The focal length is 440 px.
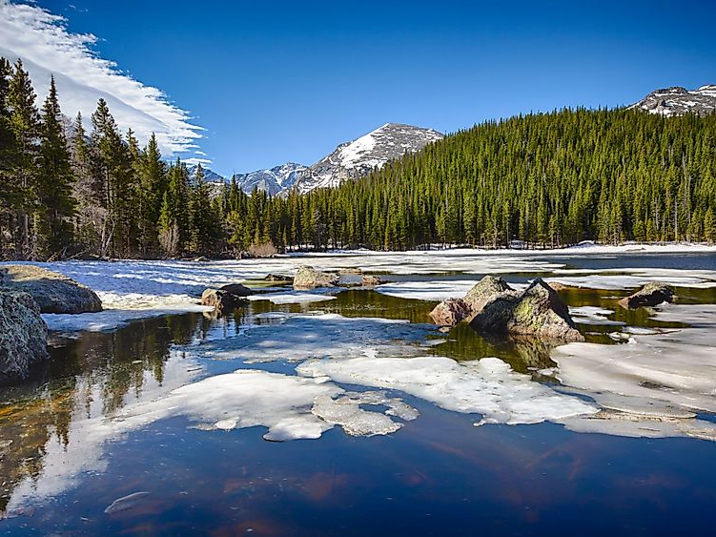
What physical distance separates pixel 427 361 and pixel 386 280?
21.2 meters

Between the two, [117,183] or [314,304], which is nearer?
[314,304]

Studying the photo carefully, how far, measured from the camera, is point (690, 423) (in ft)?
19.8

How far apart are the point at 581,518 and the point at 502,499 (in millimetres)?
673

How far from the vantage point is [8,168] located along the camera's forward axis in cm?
2766

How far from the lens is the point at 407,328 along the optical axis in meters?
13.6

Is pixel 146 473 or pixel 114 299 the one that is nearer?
pixel 146 473

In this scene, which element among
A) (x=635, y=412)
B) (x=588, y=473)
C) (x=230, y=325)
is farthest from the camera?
(x=230, y=325)

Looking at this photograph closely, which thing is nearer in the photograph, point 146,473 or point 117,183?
point 146,473

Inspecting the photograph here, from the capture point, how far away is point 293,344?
1136cm

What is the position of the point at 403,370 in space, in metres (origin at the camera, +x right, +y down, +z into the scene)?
(0.91, 2.04, 8.87)

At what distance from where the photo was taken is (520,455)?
5211 mm

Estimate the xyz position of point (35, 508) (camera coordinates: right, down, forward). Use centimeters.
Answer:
(-301, 224, 412)

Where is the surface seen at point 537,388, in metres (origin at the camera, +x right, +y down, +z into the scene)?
(3.07, 2.06, 7.64)

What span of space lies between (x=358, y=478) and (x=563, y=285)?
23002 mm

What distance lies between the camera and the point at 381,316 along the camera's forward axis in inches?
629

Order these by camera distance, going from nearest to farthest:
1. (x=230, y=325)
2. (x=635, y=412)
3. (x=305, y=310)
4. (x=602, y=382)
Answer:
(x=635, y=412), (x=602, y=382), (x=230, y=325), (x=305, y=310)

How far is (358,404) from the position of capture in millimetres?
7011

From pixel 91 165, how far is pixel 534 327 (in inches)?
1850

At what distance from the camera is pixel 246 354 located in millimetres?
10334

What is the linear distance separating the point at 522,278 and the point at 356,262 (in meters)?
29.0

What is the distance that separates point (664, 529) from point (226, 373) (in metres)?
7.17

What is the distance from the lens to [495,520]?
13.0 ft
